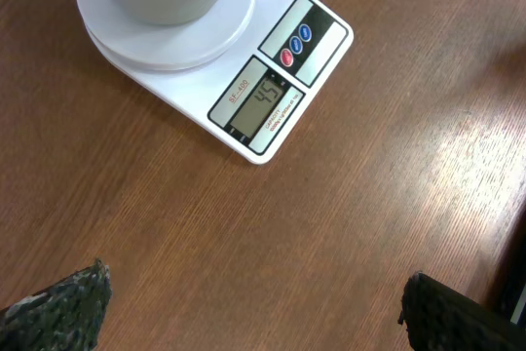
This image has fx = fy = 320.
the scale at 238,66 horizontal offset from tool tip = 19 mm left
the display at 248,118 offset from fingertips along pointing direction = 184 mm
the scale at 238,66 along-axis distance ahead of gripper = 206 mm
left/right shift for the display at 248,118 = 10 mm left
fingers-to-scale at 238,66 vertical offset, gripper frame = 38 mm up
